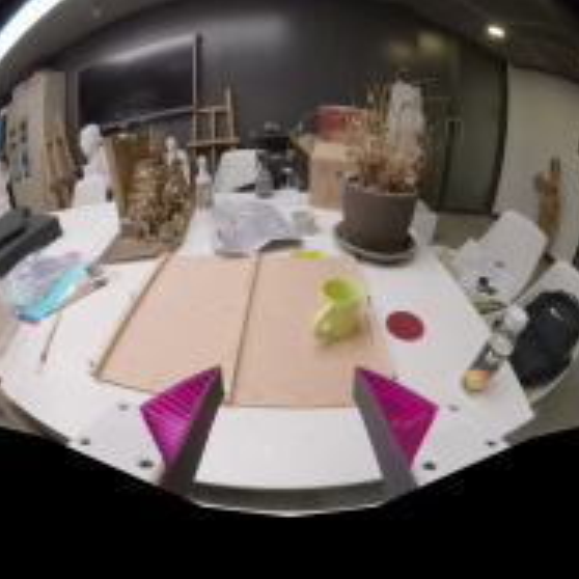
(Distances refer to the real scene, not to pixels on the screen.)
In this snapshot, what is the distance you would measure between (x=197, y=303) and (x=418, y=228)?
223.3 centimetres

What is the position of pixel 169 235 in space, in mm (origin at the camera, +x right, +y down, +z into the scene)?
(-369, -162, 768)

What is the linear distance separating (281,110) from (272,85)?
0.288 metres

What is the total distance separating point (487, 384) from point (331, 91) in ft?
9.216

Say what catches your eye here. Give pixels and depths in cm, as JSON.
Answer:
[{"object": "yellow-green cup", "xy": [340, 309], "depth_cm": 47.3}, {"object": "brown board", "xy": [222, 322], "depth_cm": 55.6}, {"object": "small red disc", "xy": [406, 325], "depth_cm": 55.4}, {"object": "white table", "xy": [269, 443], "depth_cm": 35.6}, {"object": "potted plant", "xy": [384, 203], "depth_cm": 65.8}]

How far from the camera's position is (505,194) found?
2.969 meters

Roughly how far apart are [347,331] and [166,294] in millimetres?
432

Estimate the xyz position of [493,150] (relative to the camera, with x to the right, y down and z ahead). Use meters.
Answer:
(3.004, -1.952, 2.700)

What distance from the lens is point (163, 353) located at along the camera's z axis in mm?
479

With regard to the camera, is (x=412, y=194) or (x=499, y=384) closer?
(x=499, y=384)

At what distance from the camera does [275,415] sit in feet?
1.299

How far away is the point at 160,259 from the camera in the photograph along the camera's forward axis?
0.722 metres

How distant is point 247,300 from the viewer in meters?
0.593

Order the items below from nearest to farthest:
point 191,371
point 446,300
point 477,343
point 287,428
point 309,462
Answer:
point 309,462 → point 287,428 → point 191,371 → point 477,343 → point 446,300

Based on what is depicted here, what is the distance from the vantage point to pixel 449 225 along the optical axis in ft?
9.666

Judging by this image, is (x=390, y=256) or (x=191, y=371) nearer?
(x=191, y=371)

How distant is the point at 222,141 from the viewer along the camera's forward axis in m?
2.274

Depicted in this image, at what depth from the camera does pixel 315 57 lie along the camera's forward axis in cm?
192.8
